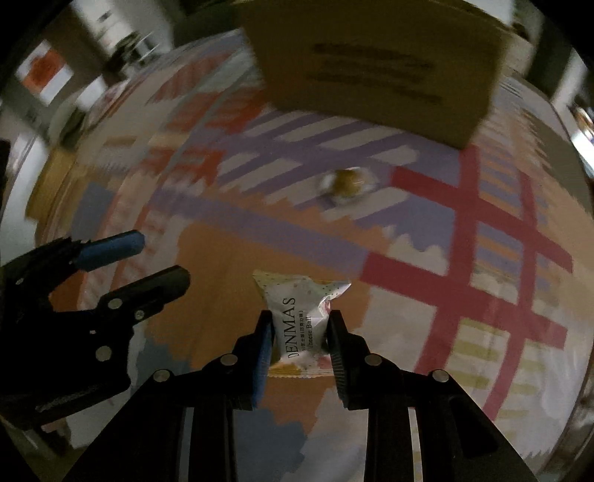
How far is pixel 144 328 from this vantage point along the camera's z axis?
0.191m

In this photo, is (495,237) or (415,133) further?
(415,133)

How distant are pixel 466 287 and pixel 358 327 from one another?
0.312ft

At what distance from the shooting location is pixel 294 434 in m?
0.142

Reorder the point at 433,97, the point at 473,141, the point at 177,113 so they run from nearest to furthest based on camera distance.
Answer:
the point at 433,97 → the point at 473,141 → the point at 177,113

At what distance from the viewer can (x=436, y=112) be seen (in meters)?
0.152

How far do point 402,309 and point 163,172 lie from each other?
1.006ft

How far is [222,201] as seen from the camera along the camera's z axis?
21.0 cm

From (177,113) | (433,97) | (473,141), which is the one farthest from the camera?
(177,113)

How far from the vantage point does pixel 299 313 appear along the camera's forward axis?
0.342 ft

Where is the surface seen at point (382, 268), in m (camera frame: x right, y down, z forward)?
(0.062, 0.010, 0.166)

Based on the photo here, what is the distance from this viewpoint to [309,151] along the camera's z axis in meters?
0.208

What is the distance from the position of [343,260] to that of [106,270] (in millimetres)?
298

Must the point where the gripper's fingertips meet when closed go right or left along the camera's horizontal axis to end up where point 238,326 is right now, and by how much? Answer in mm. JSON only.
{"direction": "left", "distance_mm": 52}

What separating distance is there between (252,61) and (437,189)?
37.9cm

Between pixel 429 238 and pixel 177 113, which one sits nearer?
pixel 429 238

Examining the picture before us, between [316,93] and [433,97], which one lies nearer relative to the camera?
[433,97]

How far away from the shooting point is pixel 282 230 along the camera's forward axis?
0.189 metres

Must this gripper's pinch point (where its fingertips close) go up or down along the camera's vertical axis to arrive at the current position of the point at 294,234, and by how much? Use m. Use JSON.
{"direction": "up", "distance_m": 0.054}

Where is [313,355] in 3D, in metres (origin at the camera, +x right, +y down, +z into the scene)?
(0.007, 0.050, 0.107)

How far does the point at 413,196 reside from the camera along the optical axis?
0.176 metres

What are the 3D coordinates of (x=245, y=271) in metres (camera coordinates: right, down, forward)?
(-0.045, 0.014, 0.186)

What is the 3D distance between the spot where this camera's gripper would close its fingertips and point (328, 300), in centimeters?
2.8

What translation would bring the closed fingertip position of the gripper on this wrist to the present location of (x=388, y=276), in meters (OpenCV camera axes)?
(0.065, -0.021, 0.034)

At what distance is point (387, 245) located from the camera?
0.558 feet

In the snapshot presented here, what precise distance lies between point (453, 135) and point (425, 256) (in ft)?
0.425

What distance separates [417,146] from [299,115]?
0.133 metres
